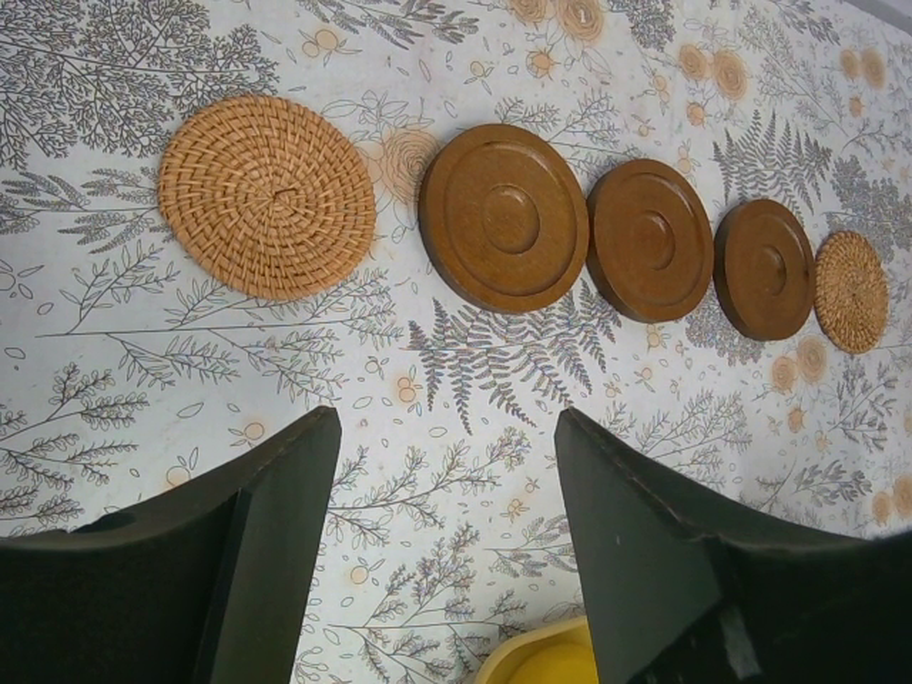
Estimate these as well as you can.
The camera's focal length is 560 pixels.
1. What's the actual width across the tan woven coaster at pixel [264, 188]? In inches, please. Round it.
Approx. 4 in.
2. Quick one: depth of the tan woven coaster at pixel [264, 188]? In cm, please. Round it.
Approx. 26 cm.
